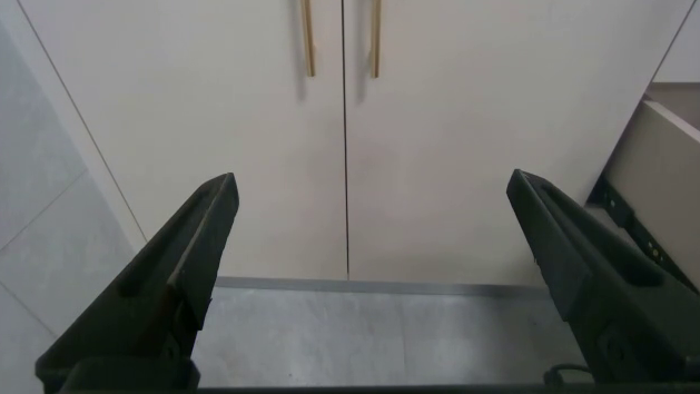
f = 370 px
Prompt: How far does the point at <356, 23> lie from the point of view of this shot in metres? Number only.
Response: 0.455

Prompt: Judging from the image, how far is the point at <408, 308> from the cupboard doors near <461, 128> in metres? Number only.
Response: 0.464

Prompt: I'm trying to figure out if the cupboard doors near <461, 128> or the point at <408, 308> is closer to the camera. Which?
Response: cupboard doors near <461, 128>

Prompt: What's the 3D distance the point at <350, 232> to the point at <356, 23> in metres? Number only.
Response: 0.375

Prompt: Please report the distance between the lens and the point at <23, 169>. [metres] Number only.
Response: 0.502

